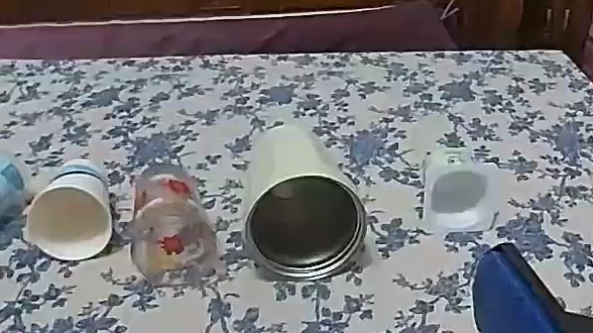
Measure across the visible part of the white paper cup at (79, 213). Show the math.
Physical size: about 7.0 cm
Opposite edges: (38, 191), (112, 231)
Size in the image = sqrt((112 - 38)^2 + (231 - 191)^2) = 84 px
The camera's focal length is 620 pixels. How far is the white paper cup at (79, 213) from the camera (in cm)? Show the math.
Distance from the camera = focal length * physical size / size in the image = 620 * 7.0 / 84 = 51.7 cm
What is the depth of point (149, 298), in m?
0.45
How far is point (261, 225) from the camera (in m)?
0.45
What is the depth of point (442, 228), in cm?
49.5
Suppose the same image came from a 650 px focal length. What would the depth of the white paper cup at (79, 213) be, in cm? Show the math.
Distance from the camera = focal length * physical size / size in the image = 650 * 7.0 / 84 = 54.2 cm
